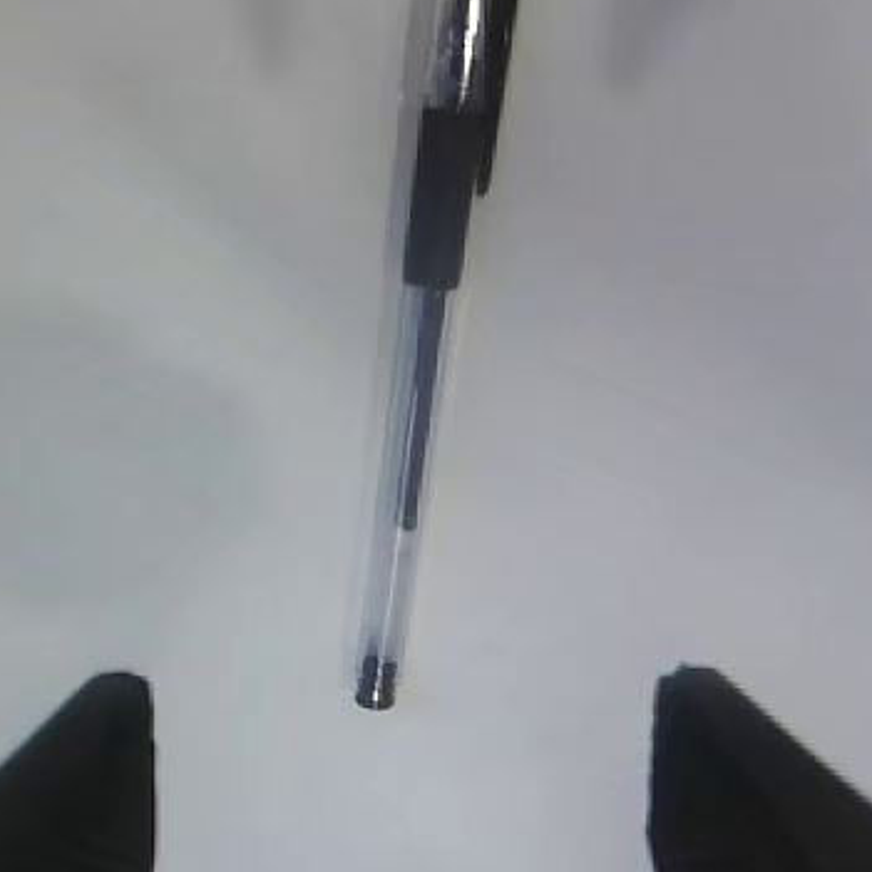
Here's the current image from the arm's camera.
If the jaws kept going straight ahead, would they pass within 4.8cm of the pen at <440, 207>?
yes
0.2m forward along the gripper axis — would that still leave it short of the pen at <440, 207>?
no
